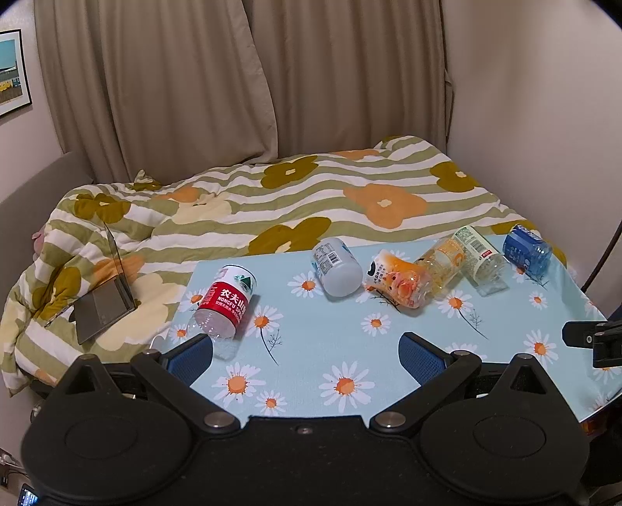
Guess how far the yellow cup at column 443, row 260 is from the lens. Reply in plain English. That's 38.7 centimeters.
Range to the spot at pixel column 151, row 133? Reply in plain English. It's 134.8 centimeters away.
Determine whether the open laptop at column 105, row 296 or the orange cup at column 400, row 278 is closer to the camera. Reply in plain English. The orange cup sits closer.
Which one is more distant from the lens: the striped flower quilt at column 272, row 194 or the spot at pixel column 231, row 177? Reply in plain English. The spot at pixel column 231, row 177, it's more distant.
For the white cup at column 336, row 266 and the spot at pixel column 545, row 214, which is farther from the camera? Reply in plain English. That would be the spot at pixel column 545, row 214.
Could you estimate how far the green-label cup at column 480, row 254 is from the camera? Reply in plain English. The camera is 38.7 centimeters from the green-label cup at column 480, row 254.
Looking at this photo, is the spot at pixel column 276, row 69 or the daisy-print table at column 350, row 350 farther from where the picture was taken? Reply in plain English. Farther: the spot at pixel column 276, row 69
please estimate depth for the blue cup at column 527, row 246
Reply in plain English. 39.4 centimeters, roughly.
